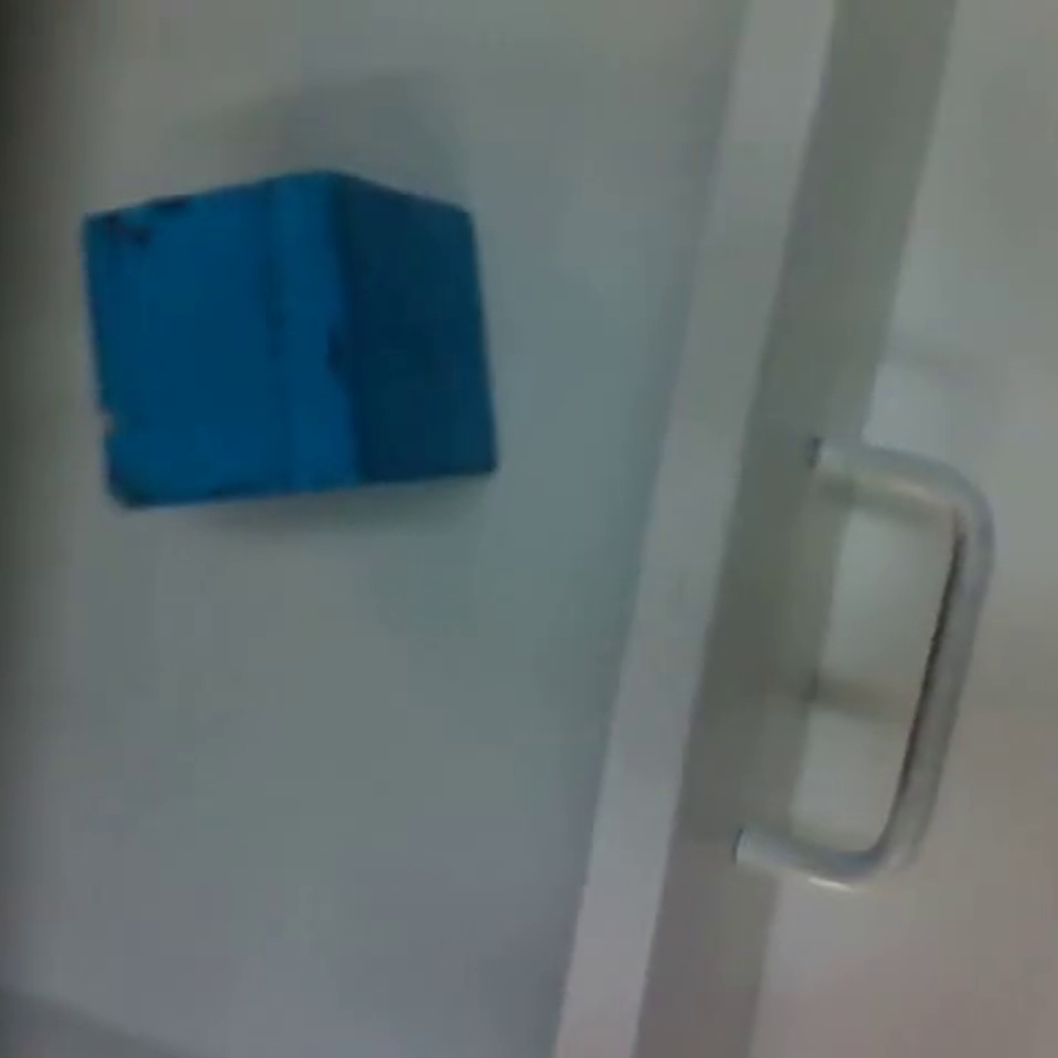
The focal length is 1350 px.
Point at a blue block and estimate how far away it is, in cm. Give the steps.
Location: (288, 322)
Edge pixels: (273, 180), (304, 490)
Apparent size = sqrt((304 - 273)^2 + (490 - 180)^2) = 312 px
True size ≈ 5.2 cm
Distance = focal length * true size / apparent size = 1350 * 5.2 / 312 = 22.5 cm
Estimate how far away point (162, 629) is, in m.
0.299
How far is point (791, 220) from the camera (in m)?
0.177
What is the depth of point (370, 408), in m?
0.235
